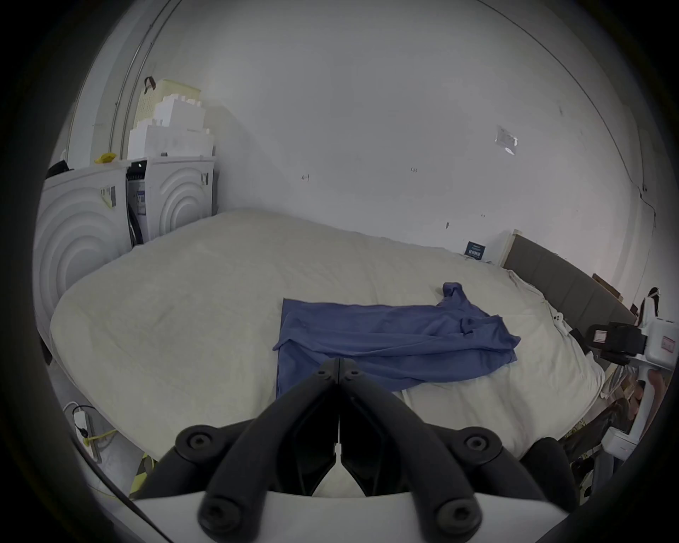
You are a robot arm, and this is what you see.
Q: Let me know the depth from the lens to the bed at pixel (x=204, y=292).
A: 0.400 metres.
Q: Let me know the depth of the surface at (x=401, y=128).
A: 0.978 metres.
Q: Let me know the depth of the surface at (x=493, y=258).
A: 1.302 metres.
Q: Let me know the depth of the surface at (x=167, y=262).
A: 0.454 metres.
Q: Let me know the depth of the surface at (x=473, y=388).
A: 0.307 metres.
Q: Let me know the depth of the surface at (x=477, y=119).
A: 0.882 metres.
